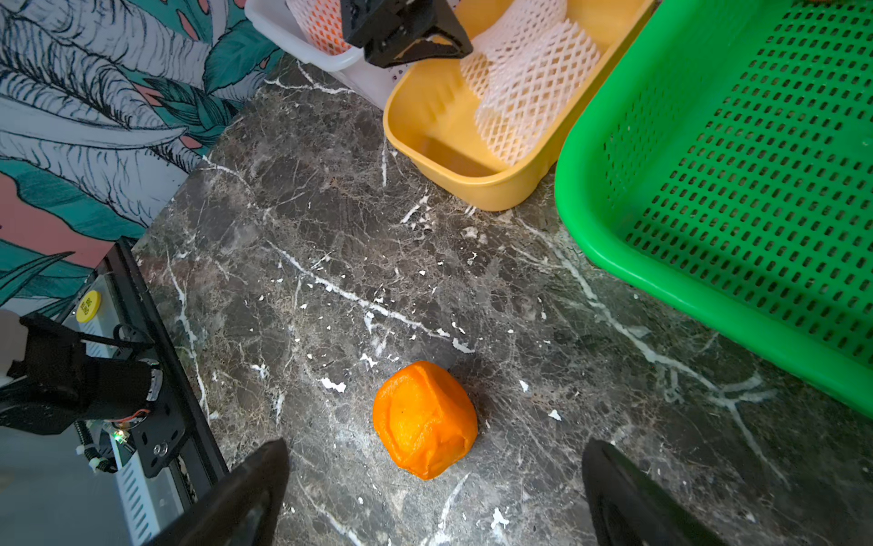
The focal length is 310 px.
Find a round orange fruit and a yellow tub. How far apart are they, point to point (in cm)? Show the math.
Round orange fruit: at (425, 425), depth ≈ 20.0 cm
Yellow tub: at (432, 105), depth ≈ 33.1 cm
Gap across the image ≈ 26.5 cm
Depth gap = 33.1 - 20.0 = 13.1 cm
Total distance = sqrt(gap across the image^2 + depth gap^2) = sqrt(26.5^2 + 13.1^2) = 29.6 cm
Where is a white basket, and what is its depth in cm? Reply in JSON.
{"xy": [371, 80], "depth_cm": 31.8}
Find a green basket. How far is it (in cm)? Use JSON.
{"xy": [714, 194], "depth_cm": 22.6}
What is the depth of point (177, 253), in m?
0.466
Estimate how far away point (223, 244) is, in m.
0.433
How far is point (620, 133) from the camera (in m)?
0.191
